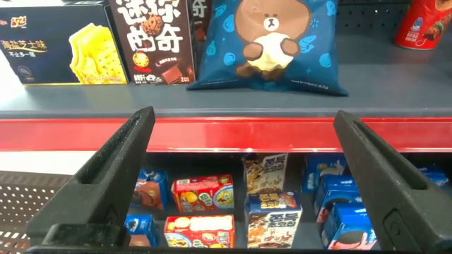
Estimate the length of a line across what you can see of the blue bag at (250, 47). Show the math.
Real size ≈ 15.6 cm
Edges: (205, 47), (335, 47)
Apparent size = 335 - 205 = 130 px
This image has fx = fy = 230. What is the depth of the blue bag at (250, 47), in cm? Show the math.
Distance from the camera = focal length · real size / apparent size = 230 · 15.6 / 130 = 27.6 cm
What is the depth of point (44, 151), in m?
0.313
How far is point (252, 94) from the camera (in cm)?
30.8
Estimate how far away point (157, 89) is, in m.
0.327
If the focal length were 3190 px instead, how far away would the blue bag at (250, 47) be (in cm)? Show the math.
Distance from the camera = focal length · real size / apparent size = 3190 · 15.6 / 130 = 382.8 cm
